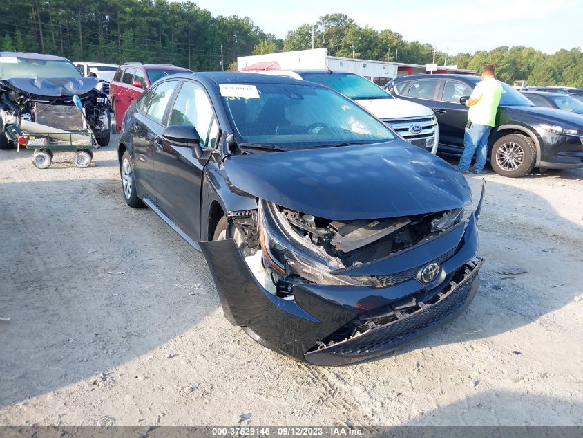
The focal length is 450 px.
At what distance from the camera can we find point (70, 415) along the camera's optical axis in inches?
94.5

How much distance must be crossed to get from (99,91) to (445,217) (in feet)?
28.4

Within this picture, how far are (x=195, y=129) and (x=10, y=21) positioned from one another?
6251cm

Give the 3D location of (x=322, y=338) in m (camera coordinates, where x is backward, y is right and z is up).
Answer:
(-2.49, 0.17, -0.66)

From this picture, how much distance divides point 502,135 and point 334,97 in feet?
18.4

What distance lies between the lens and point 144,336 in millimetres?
3132

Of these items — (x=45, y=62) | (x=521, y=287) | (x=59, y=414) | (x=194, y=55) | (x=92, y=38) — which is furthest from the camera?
(x=194, y=55)

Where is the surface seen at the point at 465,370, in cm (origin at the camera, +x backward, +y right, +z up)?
(-280, 109, -94)

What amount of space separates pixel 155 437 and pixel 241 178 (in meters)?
1.55

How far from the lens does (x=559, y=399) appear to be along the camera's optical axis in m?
2.56

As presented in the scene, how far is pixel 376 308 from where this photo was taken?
2475mm

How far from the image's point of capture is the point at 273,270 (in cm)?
257

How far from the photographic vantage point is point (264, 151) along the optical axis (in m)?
3.35

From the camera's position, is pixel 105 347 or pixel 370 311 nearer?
pixel 370 311

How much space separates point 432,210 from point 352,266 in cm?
67

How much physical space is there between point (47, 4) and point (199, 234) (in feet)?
214

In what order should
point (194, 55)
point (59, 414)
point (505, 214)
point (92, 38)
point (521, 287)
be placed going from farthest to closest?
point (194, 55), point (92, 38), point (505, 214), point (521, 287), point (59, 414)

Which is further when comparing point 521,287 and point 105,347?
point 521,287

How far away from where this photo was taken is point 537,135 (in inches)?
317

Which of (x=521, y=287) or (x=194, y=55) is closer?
(x=521, y=287)

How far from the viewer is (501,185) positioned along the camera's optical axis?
7.80 meters

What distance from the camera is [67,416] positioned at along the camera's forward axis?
7.87 ft

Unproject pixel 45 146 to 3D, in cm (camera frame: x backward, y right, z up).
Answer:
(-789, -431, 127)
